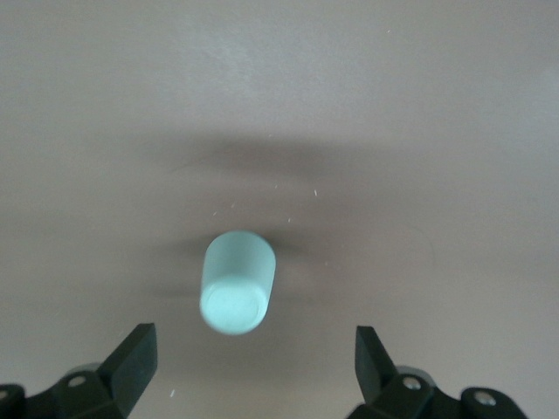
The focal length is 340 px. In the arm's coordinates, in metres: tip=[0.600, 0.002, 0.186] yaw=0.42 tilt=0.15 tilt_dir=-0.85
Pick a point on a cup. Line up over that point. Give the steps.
Cup: at (236, 282)
Spot straight below the gripper: (260, 220)
Gap right in the image ≈ -0.021 m
Gap up in the image ≈ -0.027 m
Image right, in the arm's axes = (cos(yaw), sin(yaw)) = (cos(0.42), sin(0.42)) = (0.913, 0.408)
Image up, in the arm's axes = (-sin(yaw), cos(yaw)) = (-0.408, 0.913)
Move = gap right × image right + gap up × image up = -0.021 × (0.913, 0.408) + (-0.027) × (-0.408, 0.913) = (-0.008, -0.033) m
Target = tip + move = (0.600, 0.002) + (-0.008, -0.033) = (0.592, -0.031) m
Length of the move = √((-0.008)² + (-0.033)²) = 0.034 m
Lined up already (within 0.02 m)? 0.034 ≥ 0.02, so no
